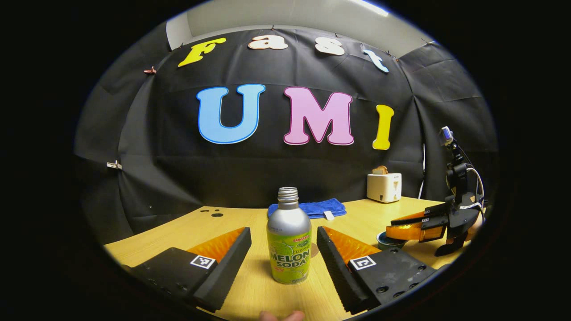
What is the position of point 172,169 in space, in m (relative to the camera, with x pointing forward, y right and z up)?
(0.507, -0.518, -0.032)

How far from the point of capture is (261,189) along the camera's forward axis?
57.8cm

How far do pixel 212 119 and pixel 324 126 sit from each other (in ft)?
1.541

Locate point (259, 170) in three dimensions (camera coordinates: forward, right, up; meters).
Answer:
(0.569, -0.106, -0.030)

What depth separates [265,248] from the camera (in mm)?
298

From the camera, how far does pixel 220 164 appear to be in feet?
1.794

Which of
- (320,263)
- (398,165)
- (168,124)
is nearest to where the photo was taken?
(320,263)

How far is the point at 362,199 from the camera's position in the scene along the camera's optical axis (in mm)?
645

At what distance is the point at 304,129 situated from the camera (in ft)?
1.875

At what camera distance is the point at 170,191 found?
1.644 feet

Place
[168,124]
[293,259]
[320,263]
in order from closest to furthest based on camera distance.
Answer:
[293,259], [320,263], [168,124]

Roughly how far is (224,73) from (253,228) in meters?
0.754

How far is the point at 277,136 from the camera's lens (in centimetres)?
55.8

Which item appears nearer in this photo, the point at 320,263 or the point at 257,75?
the point at 320,263

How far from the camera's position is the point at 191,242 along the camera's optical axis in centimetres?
27.7

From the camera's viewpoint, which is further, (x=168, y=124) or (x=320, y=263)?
(x=168, y=124)

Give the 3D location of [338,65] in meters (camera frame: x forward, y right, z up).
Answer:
(0.563, 0.287, 0.605)

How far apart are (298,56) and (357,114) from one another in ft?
1.511

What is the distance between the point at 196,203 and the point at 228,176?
23.1cm

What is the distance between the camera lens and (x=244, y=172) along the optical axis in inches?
22.20

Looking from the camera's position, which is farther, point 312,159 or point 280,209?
point 312,159

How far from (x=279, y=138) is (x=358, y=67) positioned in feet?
2.325

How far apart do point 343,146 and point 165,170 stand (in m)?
0.838
